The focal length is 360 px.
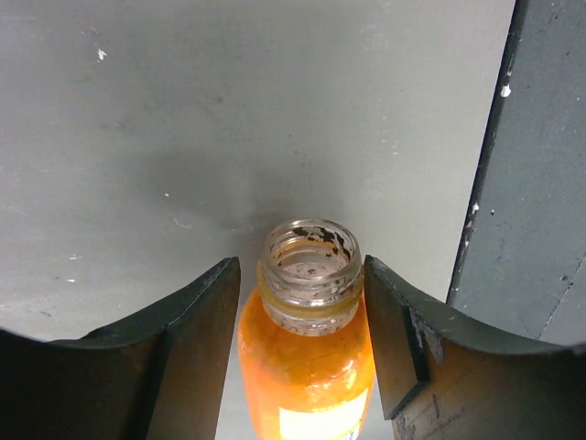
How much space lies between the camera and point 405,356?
9.4 cm

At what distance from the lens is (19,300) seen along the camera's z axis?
0.18 metres

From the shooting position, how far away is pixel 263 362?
5.50 inches

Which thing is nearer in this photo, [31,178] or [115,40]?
[115,40]

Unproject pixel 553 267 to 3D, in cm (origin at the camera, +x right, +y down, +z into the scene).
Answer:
(13.7, 2.5, 18.9)

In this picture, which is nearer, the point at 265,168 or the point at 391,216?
the point at 265,168

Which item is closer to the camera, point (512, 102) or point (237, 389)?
point (512, 102)

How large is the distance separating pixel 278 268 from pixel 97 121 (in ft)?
0.28

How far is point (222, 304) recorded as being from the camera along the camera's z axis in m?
0.13

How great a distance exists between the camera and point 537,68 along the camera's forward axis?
12.6cm

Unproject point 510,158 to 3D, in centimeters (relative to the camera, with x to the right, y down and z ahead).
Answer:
(8.9, -2.6, 14.8)

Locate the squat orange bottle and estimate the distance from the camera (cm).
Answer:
(306, 354), 13.6 cm

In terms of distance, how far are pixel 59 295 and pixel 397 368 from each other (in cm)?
16.6

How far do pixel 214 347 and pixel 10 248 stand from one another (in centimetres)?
11.1

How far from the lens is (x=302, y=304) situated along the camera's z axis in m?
0.13

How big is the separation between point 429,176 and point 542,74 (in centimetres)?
5.2

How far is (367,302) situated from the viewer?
141 millimetres

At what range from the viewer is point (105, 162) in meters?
0.14
